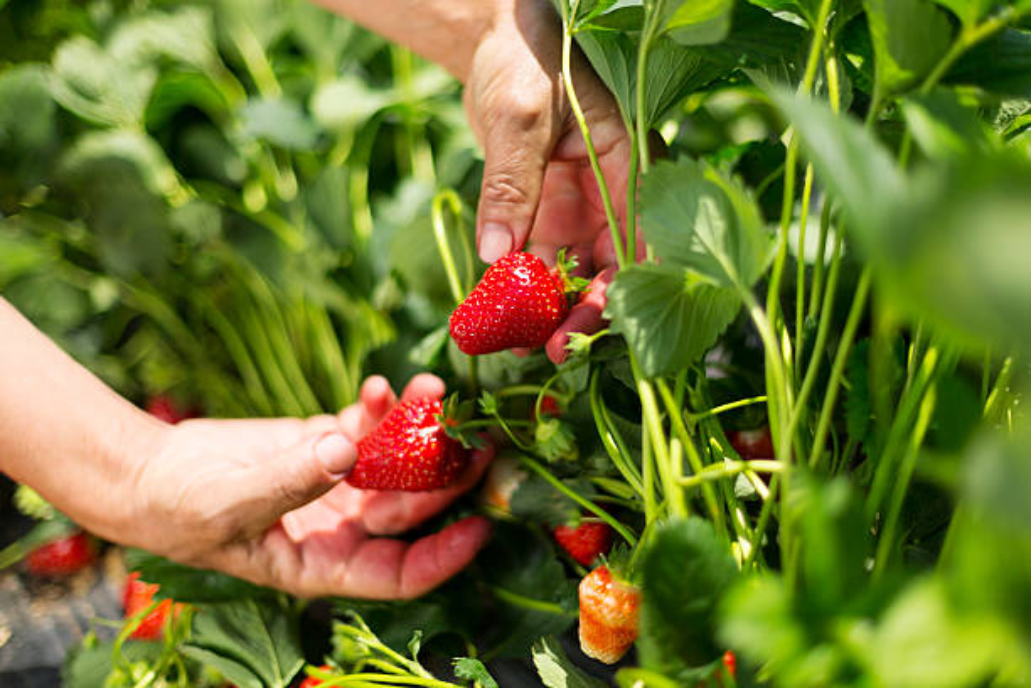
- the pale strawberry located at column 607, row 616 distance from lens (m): 0.420
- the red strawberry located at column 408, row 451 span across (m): 0.036
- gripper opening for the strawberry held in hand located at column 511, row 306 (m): 0.034
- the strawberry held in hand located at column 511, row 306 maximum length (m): 0.049
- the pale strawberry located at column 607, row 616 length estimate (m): 0.034
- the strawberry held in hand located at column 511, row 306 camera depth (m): 0.437
